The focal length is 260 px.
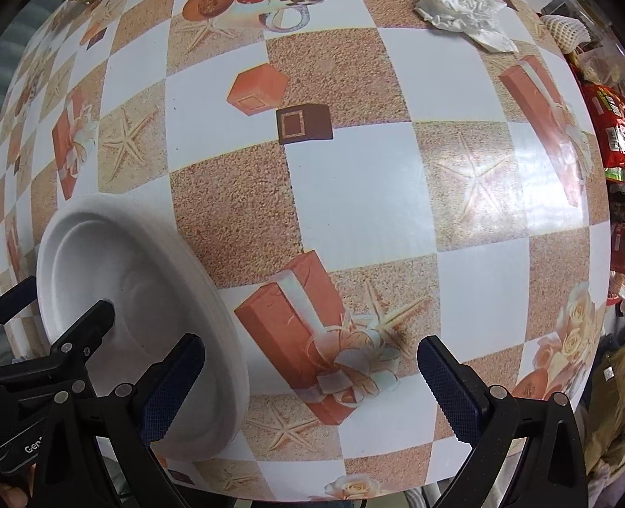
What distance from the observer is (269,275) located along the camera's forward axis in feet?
0.468

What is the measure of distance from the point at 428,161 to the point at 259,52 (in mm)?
126

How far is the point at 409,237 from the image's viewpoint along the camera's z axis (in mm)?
136

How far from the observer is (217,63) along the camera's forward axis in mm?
127

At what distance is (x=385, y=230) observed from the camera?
0.136m

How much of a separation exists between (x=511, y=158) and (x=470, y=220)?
5.6 cm

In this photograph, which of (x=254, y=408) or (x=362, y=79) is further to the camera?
(x=254, y=408)

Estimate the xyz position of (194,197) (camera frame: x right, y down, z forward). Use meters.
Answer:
(-0.070, -0.034, 0.139)

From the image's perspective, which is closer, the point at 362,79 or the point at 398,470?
the point at 362,79

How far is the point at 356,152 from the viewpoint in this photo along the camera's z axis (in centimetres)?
13.2

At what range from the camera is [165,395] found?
67 millimetres

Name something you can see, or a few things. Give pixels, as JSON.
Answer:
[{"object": "crumpled tissue", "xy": [465, 8]}]

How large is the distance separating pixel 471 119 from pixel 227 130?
15.0 centimetres

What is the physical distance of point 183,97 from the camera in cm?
13.0

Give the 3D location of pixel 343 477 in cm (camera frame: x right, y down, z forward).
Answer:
(2.8, 19.6, 16.1)

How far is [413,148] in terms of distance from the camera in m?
0.129
